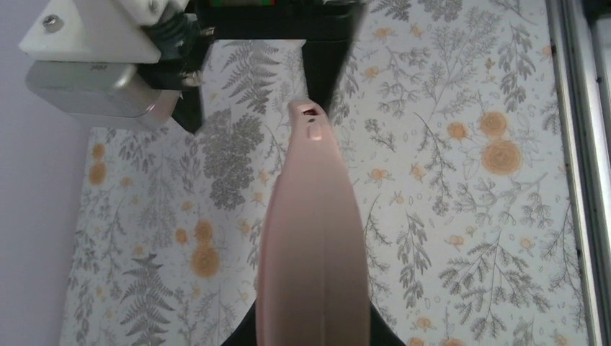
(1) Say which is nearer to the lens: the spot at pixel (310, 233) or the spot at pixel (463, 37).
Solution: the spot at pixel (310, 233)
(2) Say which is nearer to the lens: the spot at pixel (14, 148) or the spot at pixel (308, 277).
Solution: the spot at pixel (308, 277)
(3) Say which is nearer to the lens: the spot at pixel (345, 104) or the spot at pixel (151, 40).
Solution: the spot at pixel (151, 40)
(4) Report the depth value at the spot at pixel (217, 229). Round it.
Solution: 0.44 m
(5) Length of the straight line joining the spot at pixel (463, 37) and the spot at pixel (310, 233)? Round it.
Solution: 0.42 m
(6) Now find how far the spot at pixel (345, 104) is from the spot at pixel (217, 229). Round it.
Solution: 0.25 m
